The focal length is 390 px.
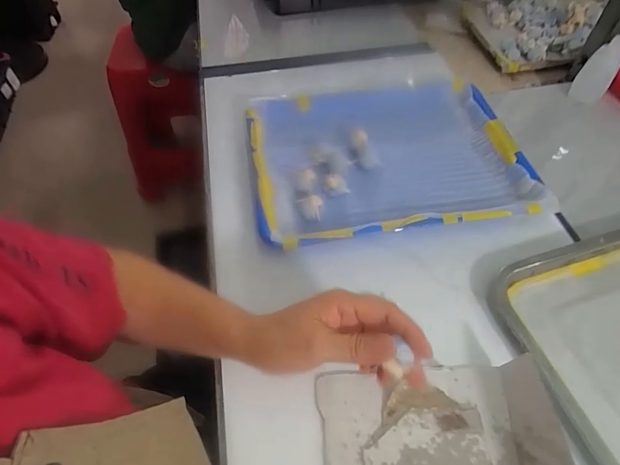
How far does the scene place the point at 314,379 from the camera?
1.135 feet

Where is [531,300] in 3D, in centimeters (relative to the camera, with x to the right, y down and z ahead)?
(22.5, 6.9, 39.0)

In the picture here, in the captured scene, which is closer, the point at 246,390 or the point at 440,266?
the point at 246,390

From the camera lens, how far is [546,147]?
52.2cm

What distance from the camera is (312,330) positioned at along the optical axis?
26.8cm

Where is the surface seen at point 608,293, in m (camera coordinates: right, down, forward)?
(0.307, 0.063, 0.396)

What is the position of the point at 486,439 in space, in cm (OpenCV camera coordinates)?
(14.4, 17.0, 31.6)

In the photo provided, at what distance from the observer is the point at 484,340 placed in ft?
1.210

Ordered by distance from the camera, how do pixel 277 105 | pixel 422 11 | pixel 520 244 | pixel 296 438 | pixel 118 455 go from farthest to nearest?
pixel 422 11
pixel 277 105
pixel 520 244
pixel 296 438
pixel 118 455

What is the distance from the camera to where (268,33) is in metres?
0.825

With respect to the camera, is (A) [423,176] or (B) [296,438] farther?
(A) [423,176]

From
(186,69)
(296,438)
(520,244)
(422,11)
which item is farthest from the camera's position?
(186,69)

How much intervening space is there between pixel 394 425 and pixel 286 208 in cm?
25.3

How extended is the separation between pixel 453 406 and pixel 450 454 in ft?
0.123

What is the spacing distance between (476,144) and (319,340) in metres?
0.383

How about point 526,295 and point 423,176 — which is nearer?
point 526,295

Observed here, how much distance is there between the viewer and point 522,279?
0.397m

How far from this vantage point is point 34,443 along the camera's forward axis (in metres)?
0.186

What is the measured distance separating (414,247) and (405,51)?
1.324 feet

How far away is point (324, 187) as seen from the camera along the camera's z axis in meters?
0.461

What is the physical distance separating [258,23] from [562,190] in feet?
2.189

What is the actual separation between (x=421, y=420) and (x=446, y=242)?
0.188 m

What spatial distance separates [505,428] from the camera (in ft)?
1.047
